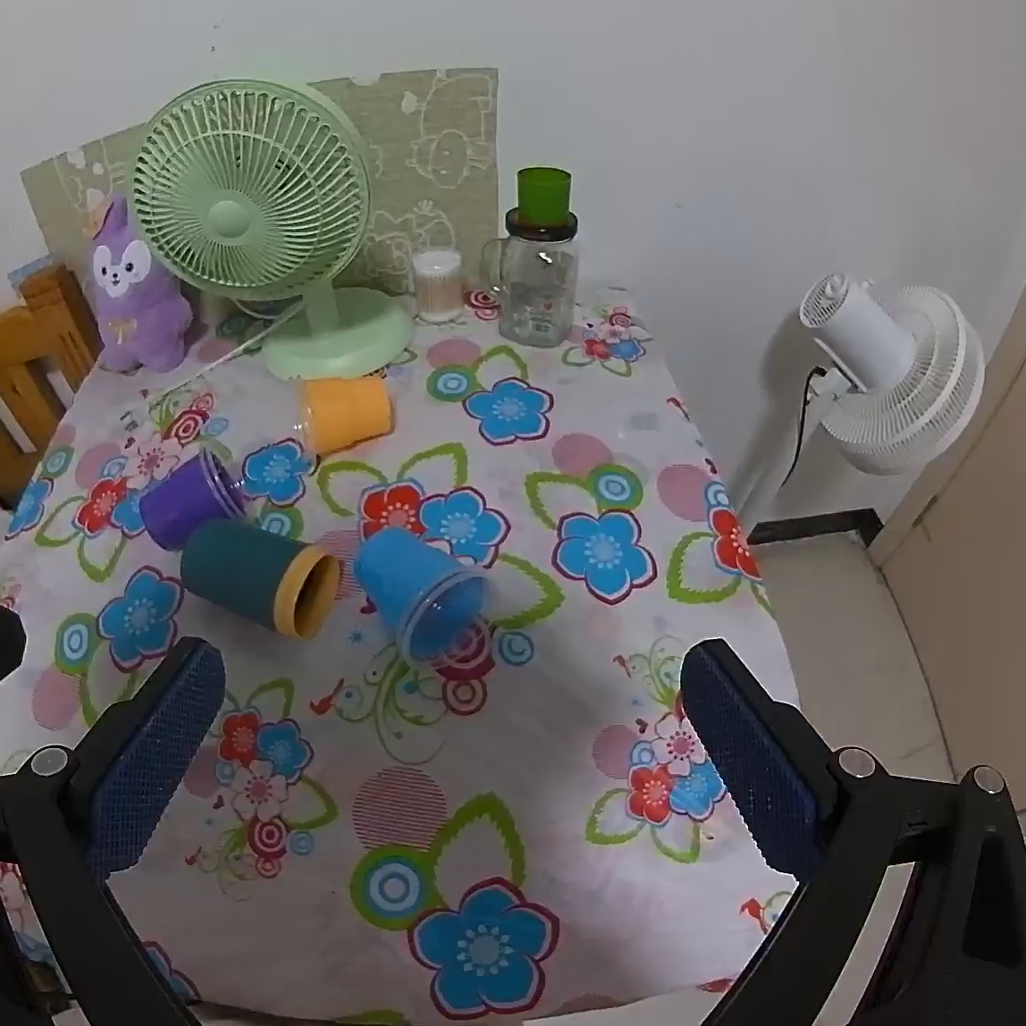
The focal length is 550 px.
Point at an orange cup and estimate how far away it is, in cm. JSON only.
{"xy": [344, 413], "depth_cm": 45.9}
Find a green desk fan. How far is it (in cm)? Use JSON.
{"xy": [249, 187], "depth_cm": 35.6}
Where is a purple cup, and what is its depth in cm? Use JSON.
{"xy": [199, 493], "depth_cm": 39.4}
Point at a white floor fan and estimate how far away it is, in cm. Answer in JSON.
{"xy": [900, 393], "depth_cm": 53.3}
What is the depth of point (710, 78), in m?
0.46
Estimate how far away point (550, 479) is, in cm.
46.3
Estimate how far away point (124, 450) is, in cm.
52.0
